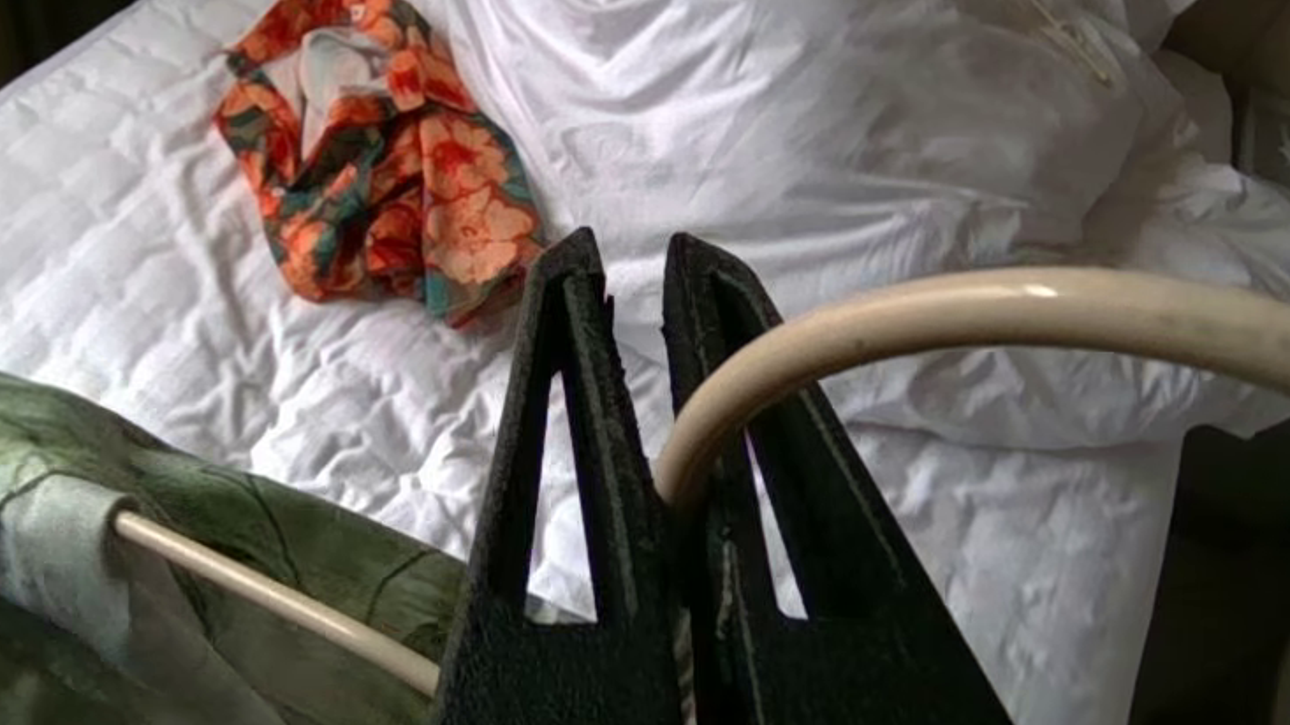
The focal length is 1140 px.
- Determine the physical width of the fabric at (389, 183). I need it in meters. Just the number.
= 0.229
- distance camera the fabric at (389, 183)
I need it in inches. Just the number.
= 39.4
